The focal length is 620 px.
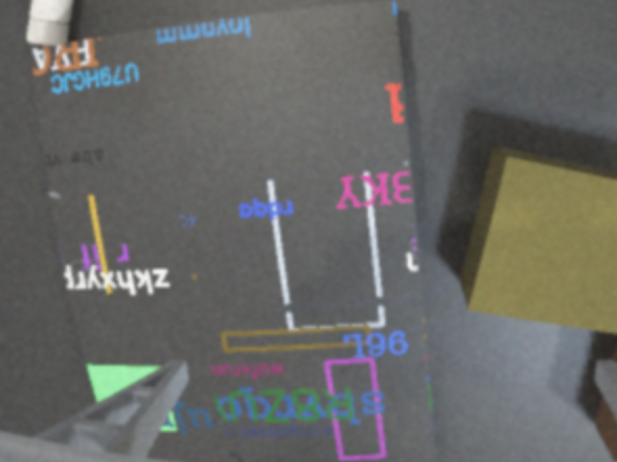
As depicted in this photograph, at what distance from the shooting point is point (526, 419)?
24.5cm

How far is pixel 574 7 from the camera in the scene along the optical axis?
7.82 inches

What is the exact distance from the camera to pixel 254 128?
0.200 metres

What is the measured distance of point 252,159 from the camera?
0.202 metres

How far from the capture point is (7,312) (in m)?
0.265

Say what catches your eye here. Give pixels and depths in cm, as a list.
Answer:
- block [599, 249]: 19.3 cm
- book [247, 235]: 21.0 cm

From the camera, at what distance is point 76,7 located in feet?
0.735

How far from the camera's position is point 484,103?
213mm

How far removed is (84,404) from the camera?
0.892 feet
